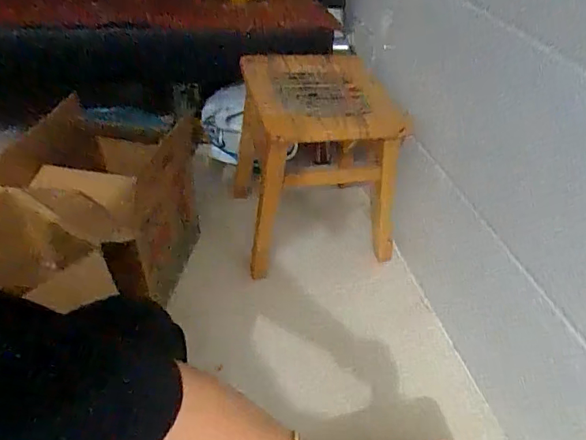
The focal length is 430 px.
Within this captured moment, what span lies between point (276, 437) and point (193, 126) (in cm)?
109.7

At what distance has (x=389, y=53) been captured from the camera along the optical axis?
1.09 metres

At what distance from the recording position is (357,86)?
891mm

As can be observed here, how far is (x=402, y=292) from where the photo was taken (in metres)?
1.00

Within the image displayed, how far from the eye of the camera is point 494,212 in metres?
0.91

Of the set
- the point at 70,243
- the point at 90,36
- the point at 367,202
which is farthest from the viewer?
the point at 367,202

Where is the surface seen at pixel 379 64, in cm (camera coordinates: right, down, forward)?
(22.5, -40.1, 110.5)

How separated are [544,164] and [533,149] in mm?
40

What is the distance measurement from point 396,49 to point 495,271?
589 millimetres

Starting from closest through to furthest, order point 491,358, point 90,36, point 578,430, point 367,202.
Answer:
point 578,430 < point 491,358 < point 90,36 < point 367,202

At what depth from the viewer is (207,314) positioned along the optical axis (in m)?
0.92

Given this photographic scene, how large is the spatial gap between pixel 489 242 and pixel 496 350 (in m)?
0.23

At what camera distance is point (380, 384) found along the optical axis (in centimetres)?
89.1

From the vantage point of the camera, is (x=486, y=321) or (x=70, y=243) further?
(x=486, y=321)

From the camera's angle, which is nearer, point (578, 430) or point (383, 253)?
point (578, 430)

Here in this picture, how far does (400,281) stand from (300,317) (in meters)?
0.27

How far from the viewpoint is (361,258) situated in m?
1.10

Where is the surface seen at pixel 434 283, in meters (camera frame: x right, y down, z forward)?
(0.325, 0.147, 0.975)

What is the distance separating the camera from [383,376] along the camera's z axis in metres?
0.90

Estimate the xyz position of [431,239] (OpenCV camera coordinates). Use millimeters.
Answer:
(336, 47, 1025)

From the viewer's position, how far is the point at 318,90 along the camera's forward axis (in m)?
0.92

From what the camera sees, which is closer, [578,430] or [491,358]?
[578,430]

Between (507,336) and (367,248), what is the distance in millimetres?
396
